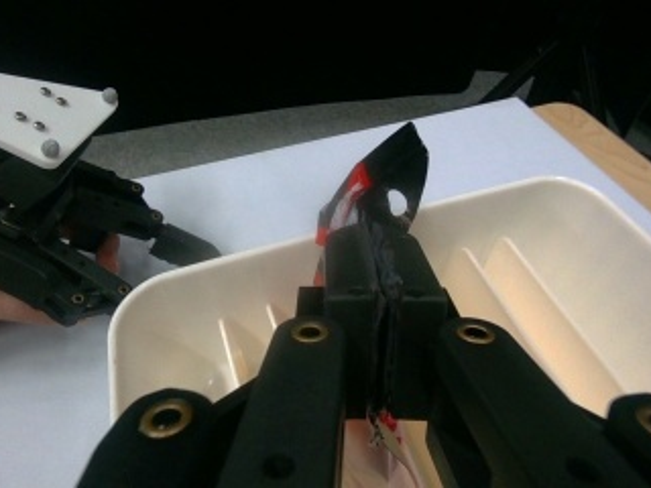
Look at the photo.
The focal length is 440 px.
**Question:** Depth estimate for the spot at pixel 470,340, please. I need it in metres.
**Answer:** 0.072

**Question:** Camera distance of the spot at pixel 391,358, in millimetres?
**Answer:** 83

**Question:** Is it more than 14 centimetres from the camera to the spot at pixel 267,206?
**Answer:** yes

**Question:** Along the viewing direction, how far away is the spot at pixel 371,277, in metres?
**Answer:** 0.087

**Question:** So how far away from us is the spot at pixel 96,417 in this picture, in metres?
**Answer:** 0.237

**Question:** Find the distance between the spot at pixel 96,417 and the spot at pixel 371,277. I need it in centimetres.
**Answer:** 21.8

